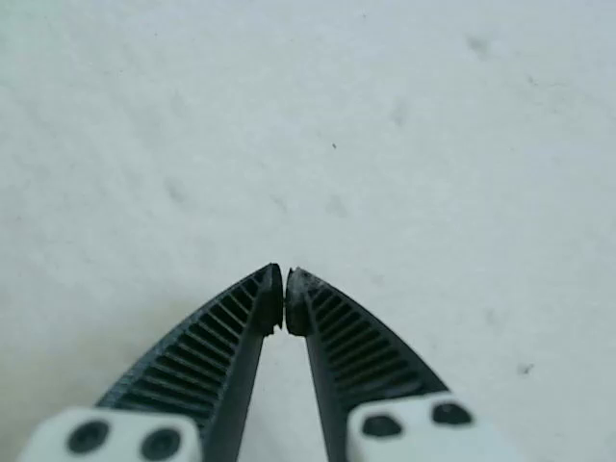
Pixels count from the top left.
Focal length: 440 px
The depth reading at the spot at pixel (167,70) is 8 in.
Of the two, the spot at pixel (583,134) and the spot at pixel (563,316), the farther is the spot at pixel (583,134).
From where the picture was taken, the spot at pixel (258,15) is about 8 in away.
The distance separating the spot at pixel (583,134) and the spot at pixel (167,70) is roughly 8 in.
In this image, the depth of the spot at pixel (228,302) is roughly 5 in.
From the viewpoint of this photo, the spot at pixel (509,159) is 9 in away.
